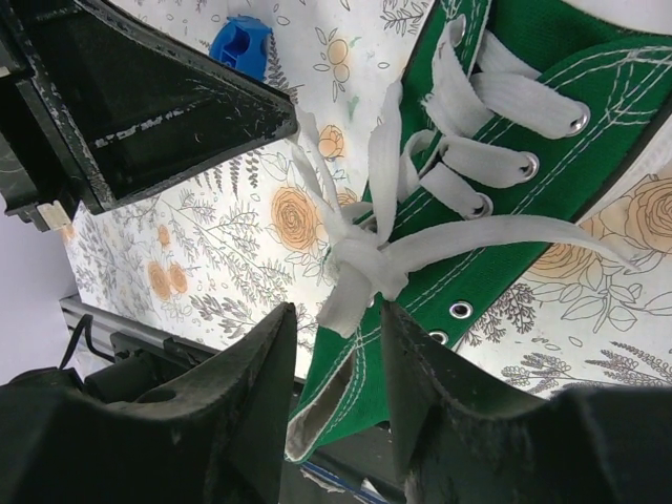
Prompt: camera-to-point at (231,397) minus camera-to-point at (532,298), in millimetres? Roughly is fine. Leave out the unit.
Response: -115

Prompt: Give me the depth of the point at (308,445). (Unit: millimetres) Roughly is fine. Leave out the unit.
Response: 202

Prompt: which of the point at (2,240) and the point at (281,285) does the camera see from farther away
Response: point at (2,240)

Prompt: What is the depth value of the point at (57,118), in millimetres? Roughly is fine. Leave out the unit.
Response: 144

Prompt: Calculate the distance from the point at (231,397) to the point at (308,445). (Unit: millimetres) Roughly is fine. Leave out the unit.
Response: 143

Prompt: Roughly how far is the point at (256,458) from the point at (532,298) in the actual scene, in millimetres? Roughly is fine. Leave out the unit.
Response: 151

